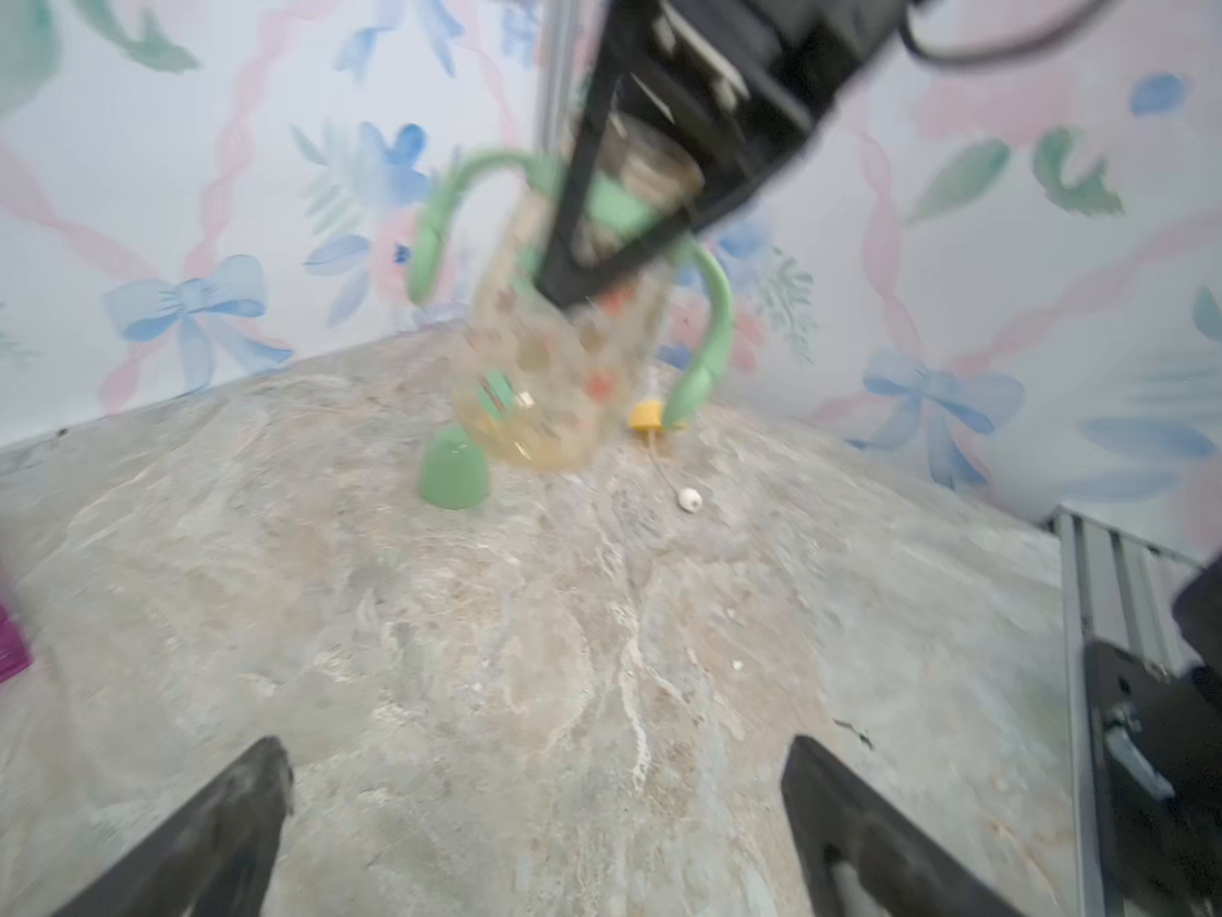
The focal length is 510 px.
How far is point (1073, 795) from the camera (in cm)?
29.4
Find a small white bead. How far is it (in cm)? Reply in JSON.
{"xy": [689, 498], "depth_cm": 47.2}
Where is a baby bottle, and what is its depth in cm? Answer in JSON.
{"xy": [552, 372], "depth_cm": 19.0}
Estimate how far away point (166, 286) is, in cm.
48.7
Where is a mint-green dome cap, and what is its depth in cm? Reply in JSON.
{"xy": [454, 477], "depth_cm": 42.0}
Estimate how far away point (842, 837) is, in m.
0.077
